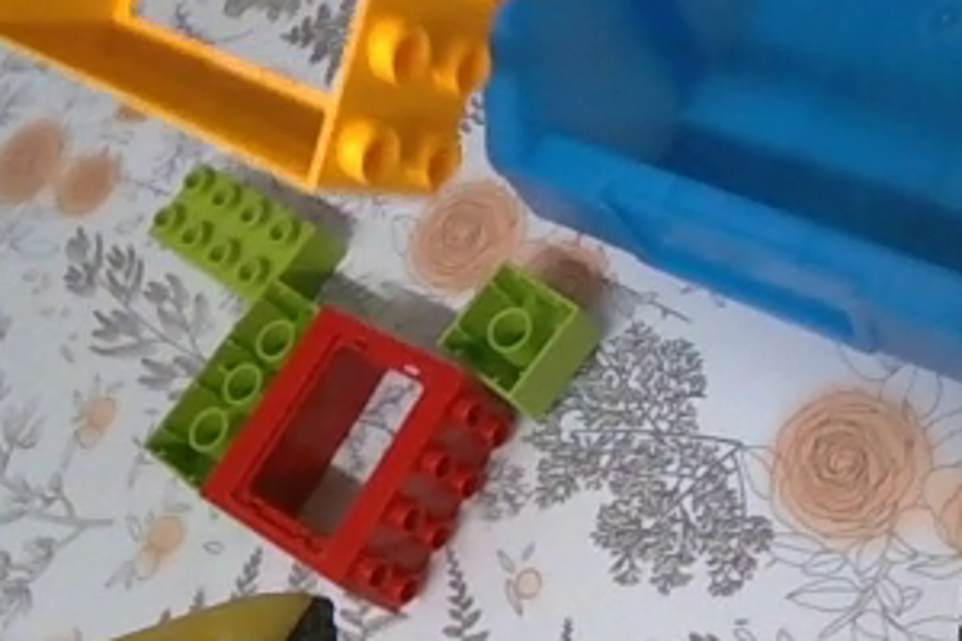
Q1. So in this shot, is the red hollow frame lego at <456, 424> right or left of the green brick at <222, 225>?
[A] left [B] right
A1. B

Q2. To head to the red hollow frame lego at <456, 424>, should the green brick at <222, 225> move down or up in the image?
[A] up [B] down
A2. B

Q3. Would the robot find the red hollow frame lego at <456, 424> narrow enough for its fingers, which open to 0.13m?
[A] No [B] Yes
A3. B

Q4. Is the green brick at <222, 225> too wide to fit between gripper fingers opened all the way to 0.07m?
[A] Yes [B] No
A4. B

